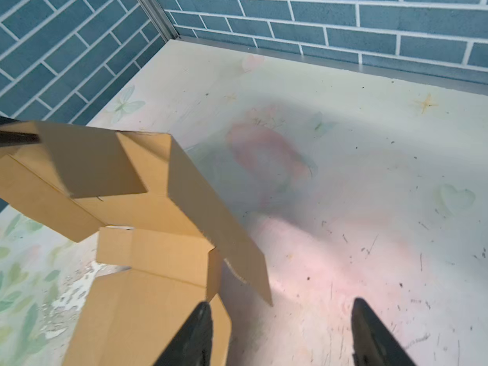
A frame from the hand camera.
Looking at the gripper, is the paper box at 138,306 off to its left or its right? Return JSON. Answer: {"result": "left"}
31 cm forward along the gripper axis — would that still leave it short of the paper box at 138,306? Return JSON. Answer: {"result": false}
